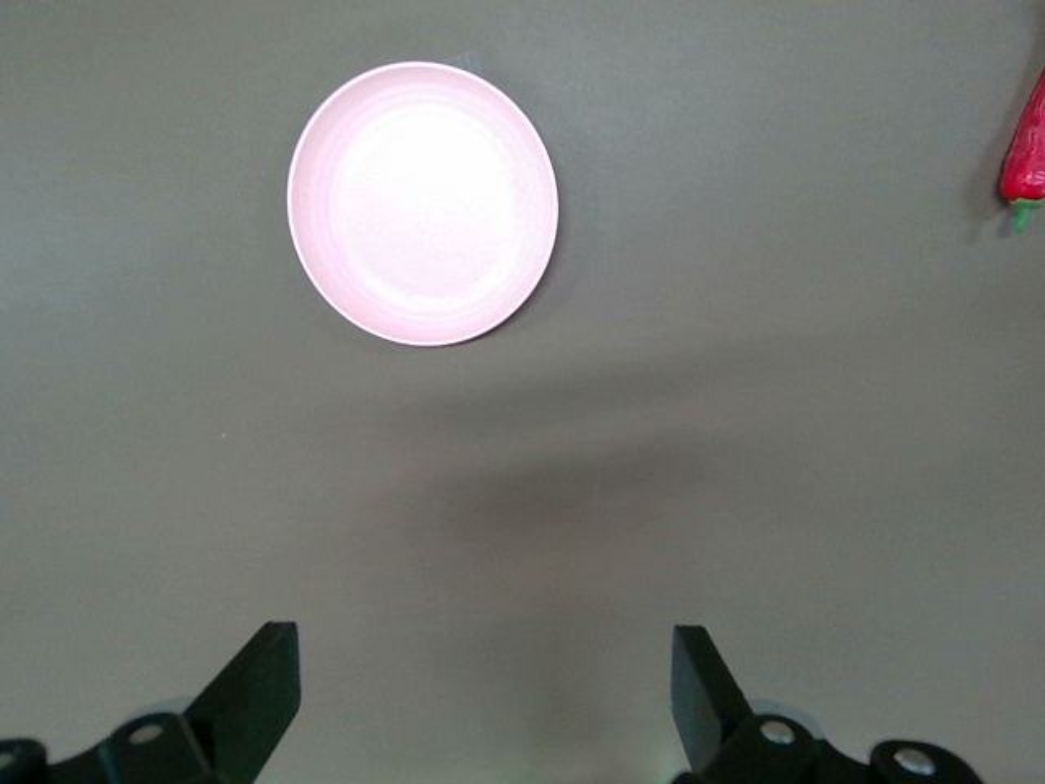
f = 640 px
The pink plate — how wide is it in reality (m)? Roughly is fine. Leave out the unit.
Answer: 0.19
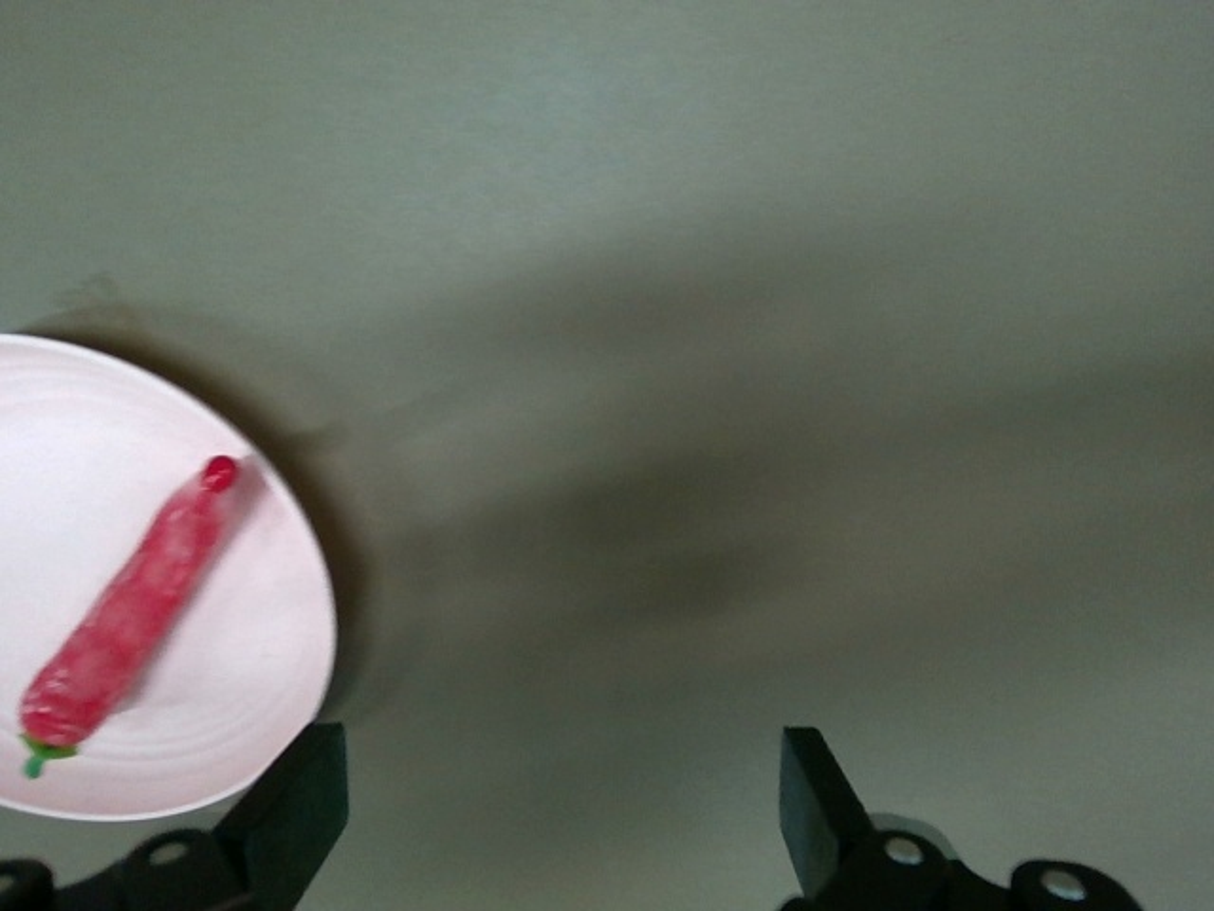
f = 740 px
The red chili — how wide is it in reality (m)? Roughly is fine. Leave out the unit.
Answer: 0.03
